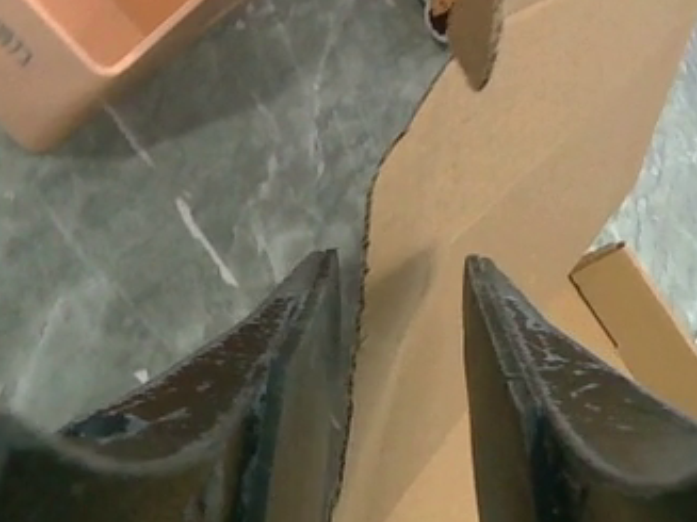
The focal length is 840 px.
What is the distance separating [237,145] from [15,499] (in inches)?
9.39

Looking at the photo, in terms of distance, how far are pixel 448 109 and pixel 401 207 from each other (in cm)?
1.8

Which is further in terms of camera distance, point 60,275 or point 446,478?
point 446,478

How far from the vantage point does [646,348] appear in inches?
14.33

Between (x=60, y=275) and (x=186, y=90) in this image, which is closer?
(x=60, y=275)

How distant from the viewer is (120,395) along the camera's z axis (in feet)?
0.711

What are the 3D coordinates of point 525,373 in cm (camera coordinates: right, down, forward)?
(2.0, 1.2, 9.4)

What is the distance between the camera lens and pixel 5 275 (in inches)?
8.22

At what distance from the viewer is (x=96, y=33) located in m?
0.251

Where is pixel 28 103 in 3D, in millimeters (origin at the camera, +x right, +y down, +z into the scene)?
(-80, -40, 212)

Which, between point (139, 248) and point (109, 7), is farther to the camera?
point (109, 7)

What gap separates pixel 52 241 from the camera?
0.220m

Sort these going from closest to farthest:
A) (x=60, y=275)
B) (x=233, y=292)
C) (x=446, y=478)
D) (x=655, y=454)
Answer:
(x=655, y=454), (x=60, y=275), (x=233, y=292), (x=446, y=478)

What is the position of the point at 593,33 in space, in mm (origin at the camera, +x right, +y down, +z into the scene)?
(61, -57, 199)

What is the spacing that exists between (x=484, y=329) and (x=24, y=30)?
0.141 meters

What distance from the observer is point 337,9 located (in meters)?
0.335

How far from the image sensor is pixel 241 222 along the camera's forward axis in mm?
262

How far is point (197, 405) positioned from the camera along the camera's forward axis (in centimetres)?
8.9

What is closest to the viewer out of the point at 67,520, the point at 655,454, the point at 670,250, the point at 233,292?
the point at 67,520

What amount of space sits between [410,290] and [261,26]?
17.4cm

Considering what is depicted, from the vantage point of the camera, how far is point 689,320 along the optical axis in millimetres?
426

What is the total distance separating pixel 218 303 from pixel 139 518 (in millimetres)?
192

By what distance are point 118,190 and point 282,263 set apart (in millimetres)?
56
